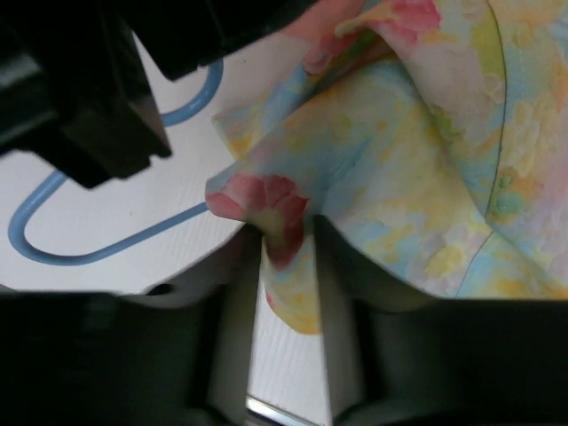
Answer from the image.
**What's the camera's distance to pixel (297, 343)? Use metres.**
roughly 0.249 metres

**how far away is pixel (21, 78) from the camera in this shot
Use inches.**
roughly 1.8 inches

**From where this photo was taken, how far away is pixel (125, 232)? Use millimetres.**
roughly 271 millimetres

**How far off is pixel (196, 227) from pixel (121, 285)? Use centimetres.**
roughly 8.1 centimetres

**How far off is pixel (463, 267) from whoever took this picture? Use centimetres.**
roughly 17.7 centimetres

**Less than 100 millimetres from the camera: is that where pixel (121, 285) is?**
no

